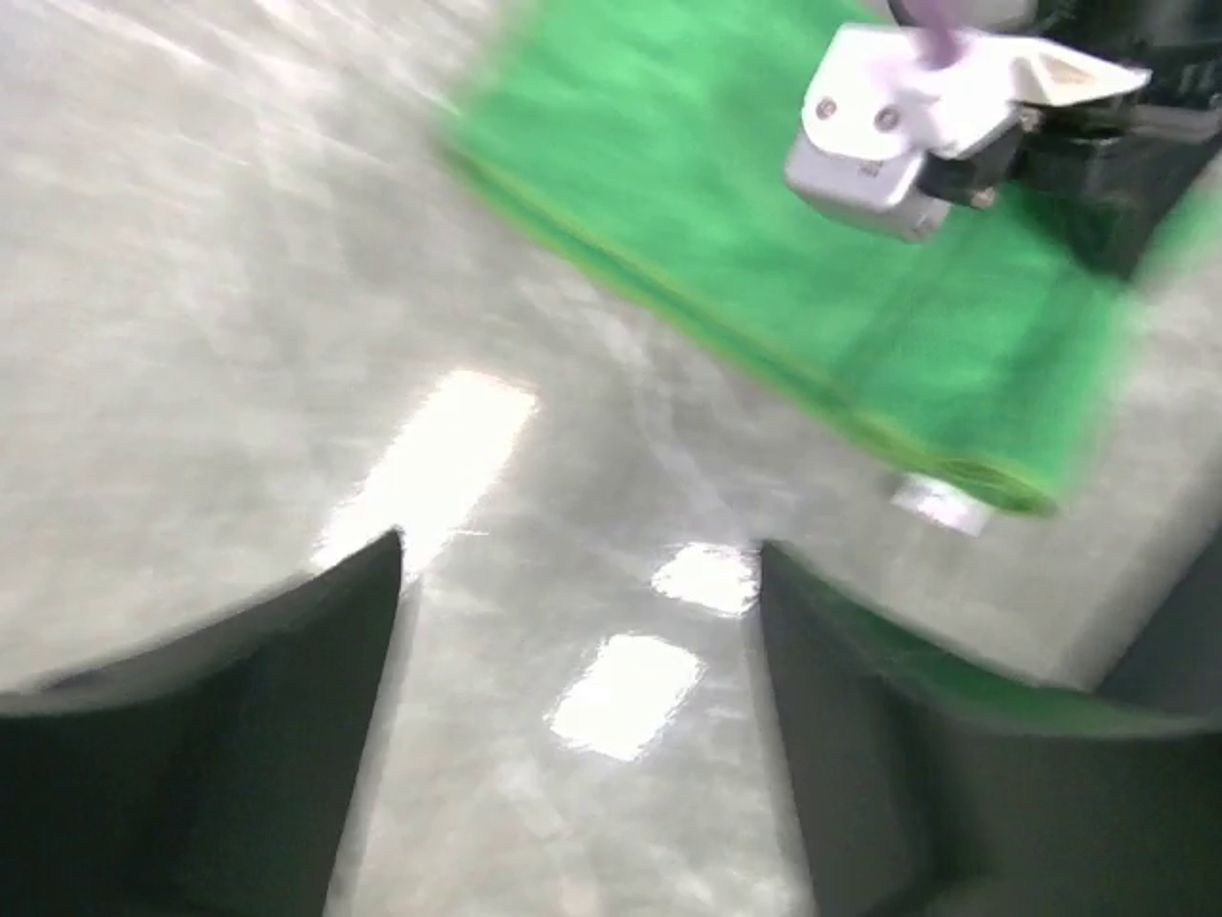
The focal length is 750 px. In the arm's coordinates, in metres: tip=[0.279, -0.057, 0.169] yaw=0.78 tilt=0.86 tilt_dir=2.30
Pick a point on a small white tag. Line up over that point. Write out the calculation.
Small white tag: pixel (946, 501)
Going straight down, the gripper lands at: (574, 494)
Error right in the picture ≈ 0.158 m
Error up in the picture ≈ -0.002 m
Picture right, in the arm's axes = (cos(yaw), sin(yaw)) = (cos(0.78), sin(0.78)) = (0.711, 0.703)
Picture up, in the arm's axes = (-sin(yaw), cos(yaw)) = (-0.703, 0.711)
Move = error right · picture right + error up · picture up = 0.158 · (0.711, 0.703) + (-0.002) · (-0.703, 0.711) = (0.114, 0.110) m
New position = tip + move = (0.279, -0.057) + (0.114, 0.110) = (0.393, 0.053) m
Length of the move = √(0.114² + 0.110²) = 0.158 m
Lined up before the move (within 0.02 m)? 0.158 ≥ 0.02, so no
